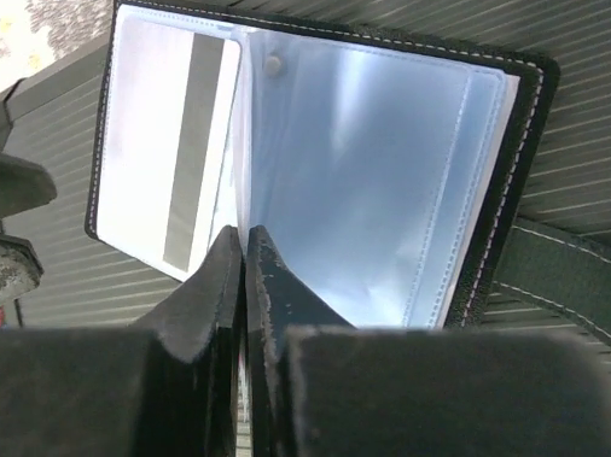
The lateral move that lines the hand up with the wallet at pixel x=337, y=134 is 27 mm to the right.
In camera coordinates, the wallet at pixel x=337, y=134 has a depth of 152 mm.
